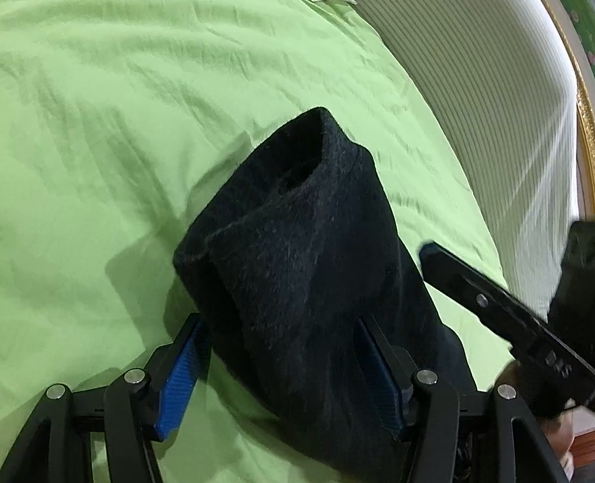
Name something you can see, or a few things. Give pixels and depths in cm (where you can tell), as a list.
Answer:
- striped white headboard cushion (476, 83): 40.6 cm
- gold-framed painting (593, 69)
- green bed sheet (75, 116)

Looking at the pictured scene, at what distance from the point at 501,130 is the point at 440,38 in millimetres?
208

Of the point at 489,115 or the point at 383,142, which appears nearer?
the point at 383,142

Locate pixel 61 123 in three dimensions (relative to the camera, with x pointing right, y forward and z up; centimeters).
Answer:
(-11.3, 9.6, 5.8)

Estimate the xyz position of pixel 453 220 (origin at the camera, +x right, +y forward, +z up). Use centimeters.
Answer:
(24.8, 41.2, 3.3)

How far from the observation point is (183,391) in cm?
7.8

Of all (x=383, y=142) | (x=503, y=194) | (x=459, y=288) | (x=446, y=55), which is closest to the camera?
(x=459, y=288)

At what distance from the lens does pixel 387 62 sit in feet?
1.379

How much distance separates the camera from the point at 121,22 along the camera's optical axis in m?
0.129

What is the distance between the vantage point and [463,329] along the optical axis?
0.335 meters

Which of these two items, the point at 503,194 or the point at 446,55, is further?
the point at 503,194

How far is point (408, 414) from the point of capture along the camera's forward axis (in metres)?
0.065

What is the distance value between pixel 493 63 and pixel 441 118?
16.6cm

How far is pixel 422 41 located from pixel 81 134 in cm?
57.5

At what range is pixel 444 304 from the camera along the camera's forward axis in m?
0.311

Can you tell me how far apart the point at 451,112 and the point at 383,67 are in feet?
0.548

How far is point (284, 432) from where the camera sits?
0.413ft

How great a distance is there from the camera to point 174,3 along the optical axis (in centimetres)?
15.5
